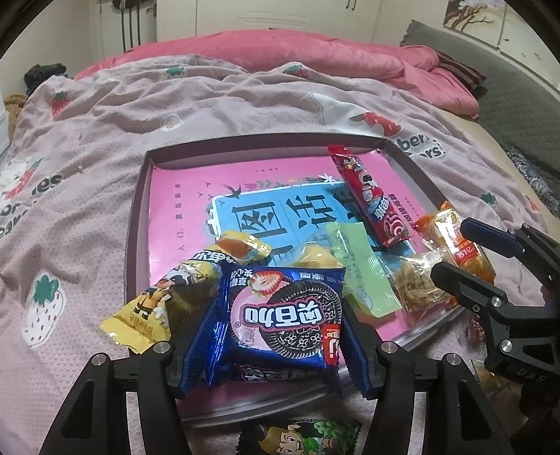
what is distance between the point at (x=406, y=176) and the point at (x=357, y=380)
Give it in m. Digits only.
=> 0.268
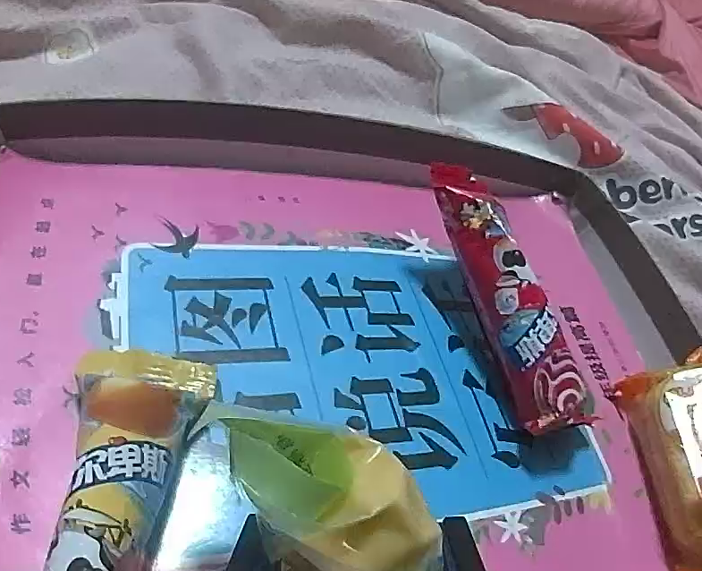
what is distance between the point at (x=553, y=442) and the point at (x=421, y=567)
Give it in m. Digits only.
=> 0.114
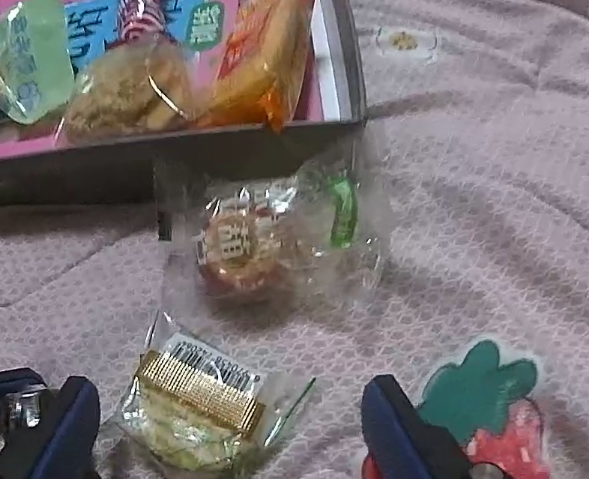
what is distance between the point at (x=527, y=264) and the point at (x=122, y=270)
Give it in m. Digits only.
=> 0.138
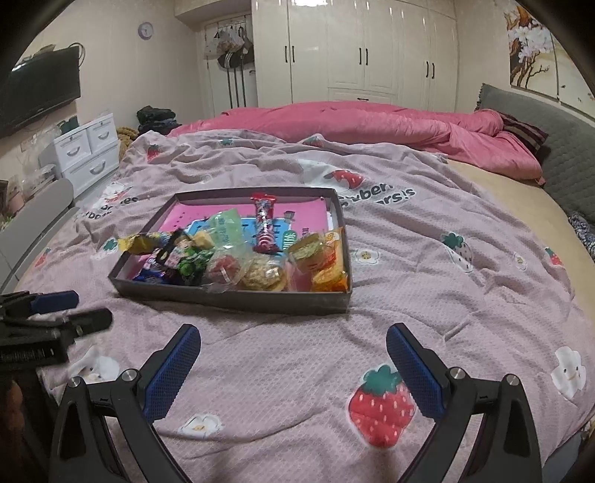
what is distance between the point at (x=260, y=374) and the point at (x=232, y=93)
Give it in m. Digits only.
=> 3.553
